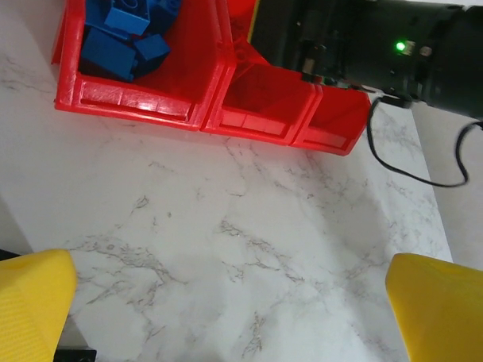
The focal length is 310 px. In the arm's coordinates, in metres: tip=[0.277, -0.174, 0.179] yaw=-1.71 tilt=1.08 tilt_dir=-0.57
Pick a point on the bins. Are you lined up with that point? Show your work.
Bins: at (133, 101)
Going straight down, the gripper lands at: (85, 287)
Offset right in the picture ≈ 0.000 m
Offset up in the picture ≈ 0.136 m
Picture right, in the arm's axes = (cos(yaw), sin(yaw)) = (cos(-1.71), sin(-1.71)) = (-0.139, -0.990)
Picture up, in the arm's axes = (-sin(yaw), cos(yaw)) = (0.990, -0.139)
Move = offset right · picture right + offset up · picture up = 0.000 · (-0.139, -0.990) + 0.136 · (0.990, -0.139) = (0.135, -0.019) m
New position = tip + move = (0.277, -0.174) + (0.135, -0.019) = (0.412, -0.193) m
Length of the move = √(0.135² + (-0.019)²) = 0.136 m
Lined up (within 0.02 m)? 0.136 ≥ 0.02, so no
